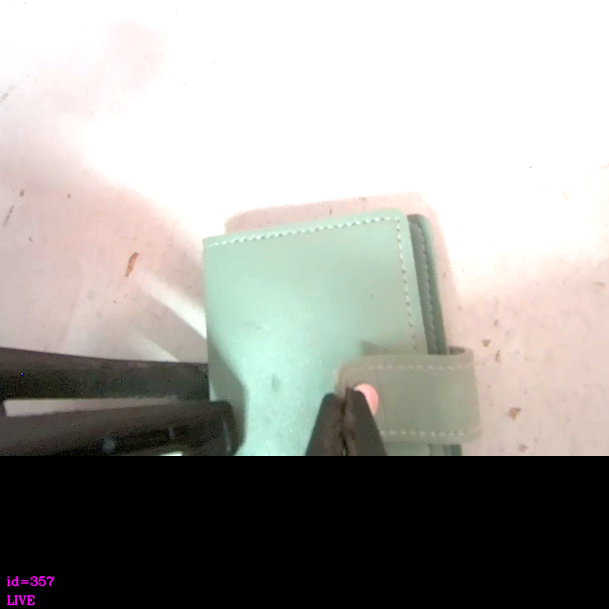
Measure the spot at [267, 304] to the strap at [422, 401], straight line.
5.2 cm.
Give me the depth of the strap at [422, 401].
10.2 cm.
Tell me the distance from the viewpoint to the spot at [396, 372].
10.3 cm.
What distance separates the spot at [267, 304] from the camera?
11.9 cm.
